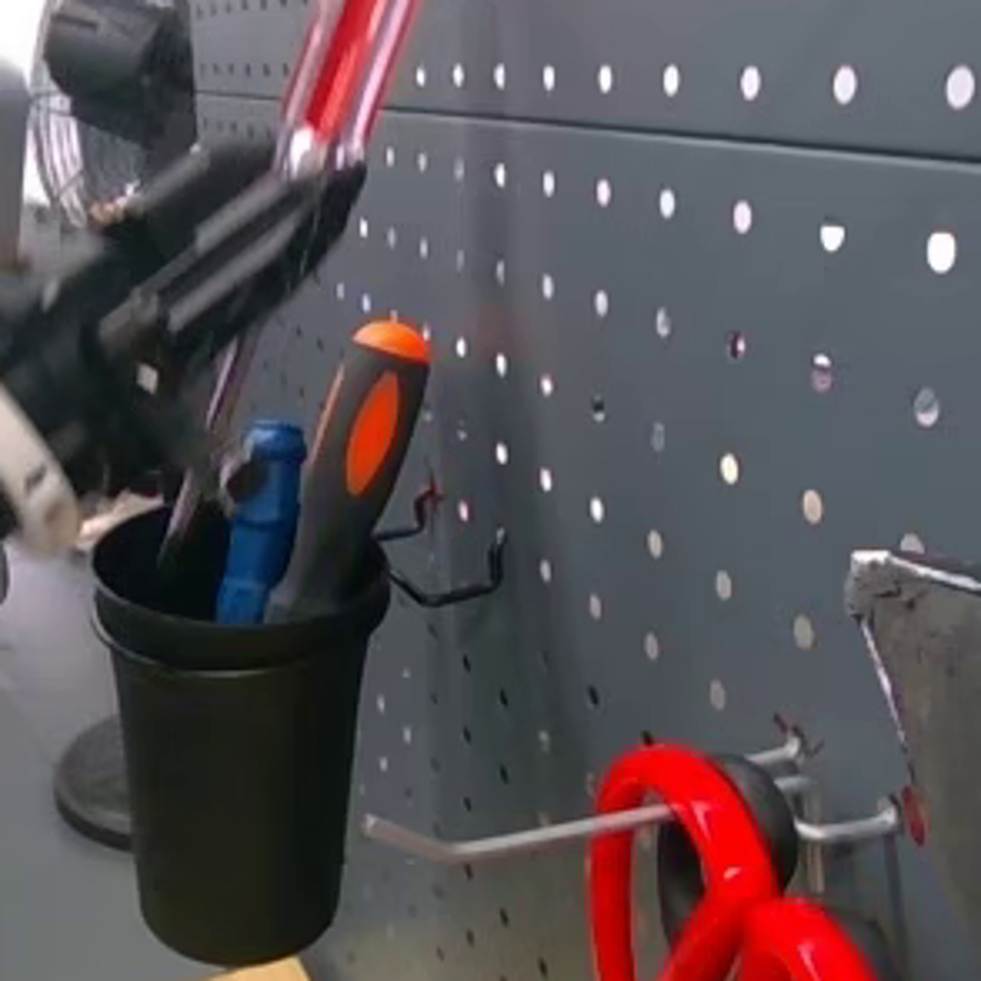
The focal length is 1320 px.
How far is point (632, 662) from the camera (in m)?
0.300
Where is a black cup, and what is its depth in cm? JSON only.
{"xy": [235, 712], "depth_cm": 35.0}
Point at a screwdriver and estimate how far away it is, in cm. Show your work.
Position in the image: (368, 418)
Opposite edges: (303, 618), (401, 324)
Size in pixels = √((401 − 303)² + (618 − 324)²) = 310 px
Physical size ≈ 8.2 cm
Depth = focal length × physical size ÷ size in pixels = 1320 × 8.2 ÷ 310 = 34.9 cm
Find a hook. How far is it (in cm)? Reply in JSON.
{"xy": [495, 555], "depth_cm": 35.7}
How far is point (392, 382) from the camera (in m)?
0.342
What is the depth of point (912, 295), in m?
0.207
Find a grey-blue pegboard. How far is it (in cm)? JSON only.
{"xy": [785, 295], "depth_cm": 23.5}
